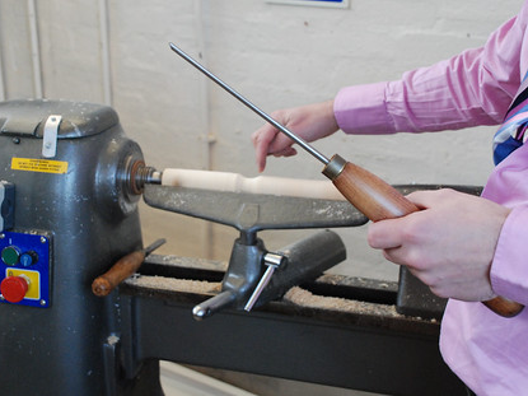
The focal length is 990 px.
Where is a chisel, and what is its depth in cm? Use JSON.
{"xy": [350, 181], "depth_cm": 93.1}
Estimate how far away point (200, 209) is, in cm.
111.8
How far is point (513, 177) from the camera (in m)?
0.931
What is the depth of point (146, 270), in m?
1.247
